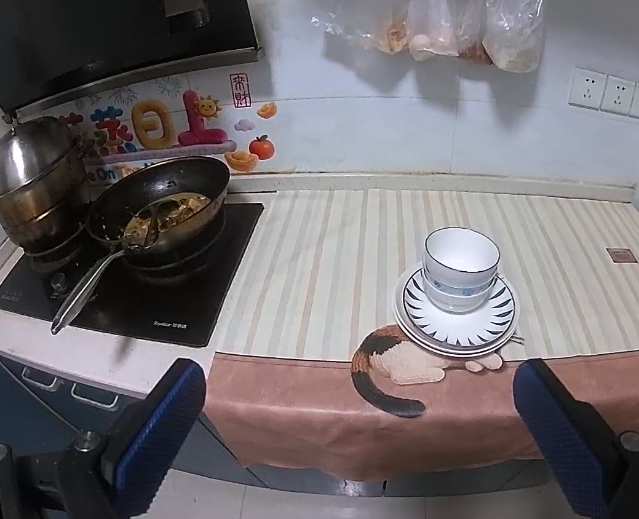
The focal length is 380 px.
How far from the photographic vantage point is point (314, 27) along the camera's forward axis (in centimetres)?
56.7

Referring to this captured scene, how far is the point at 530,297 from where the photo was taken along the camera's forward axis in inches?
22.27

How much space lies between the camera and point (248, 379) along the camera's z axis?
0.49 meters

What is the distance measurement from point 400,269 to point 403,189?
23.1cm

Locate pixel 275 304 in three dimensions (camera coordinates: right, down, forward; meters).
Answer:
(-0.070, 0.072, 0.603)

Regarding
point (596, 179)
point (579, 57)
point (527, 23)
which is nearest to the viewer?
point (527, 23)

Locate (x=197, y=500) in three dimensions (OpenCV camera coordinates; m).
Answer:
(-0.420, 0.783, 1.027)

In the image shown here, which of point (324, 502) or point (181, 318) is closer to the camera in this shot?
point (181, 318)

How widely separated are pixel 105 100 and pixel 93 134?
99mm

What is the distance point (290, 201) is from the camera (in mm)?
807

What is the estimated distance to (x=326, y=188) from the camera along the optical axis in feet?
2.63

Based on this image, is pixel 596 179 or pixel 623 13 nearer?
pixel 623 13

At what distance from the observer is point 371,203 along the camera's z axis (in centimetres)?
77.8

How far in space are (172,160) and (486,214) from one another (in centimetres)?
65.9

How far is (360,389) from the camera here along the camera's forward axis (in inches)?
18.02

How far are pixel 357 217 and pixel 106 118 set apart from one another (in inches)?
23.42

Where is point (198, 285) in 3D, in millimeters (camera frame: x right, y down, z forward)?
(-211, 45, 645)

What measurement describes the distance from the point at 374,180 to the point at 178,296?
447 mm

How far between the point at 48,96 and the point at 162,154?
0.32 m

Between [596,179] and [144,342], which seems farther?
[596,179]

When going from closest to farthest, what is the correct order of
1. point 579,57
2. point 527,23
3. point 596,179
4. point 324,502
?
point 527,23, point 579,57, point 596,179, point 324,502

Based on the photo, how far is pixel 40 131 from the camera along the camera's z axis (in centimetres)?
54.5

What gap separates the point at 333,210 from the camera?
76.7cm
